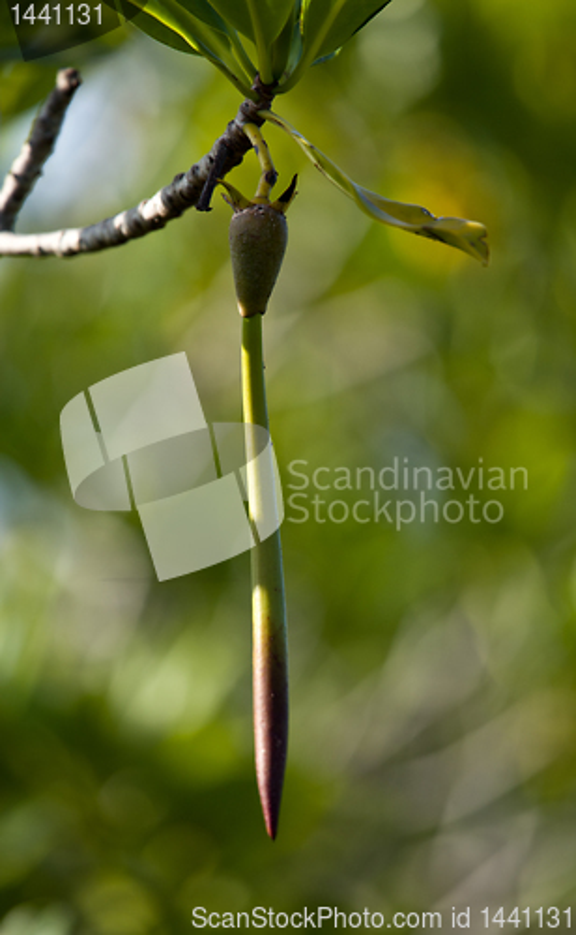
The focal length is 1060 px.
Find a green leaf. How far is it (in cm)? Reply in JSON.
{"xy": [393, 210], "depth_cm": 32.9}
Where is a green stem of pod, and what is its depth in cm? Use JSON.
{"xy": [264, 599], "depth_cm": 30.8}
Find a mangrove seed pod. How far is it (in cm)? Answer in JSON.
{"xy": [257, 255], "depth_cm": 34.5}
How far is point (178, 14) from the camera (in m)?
0.380
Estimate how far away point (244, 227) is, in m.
0.346
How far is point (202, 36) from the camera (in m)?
0.383
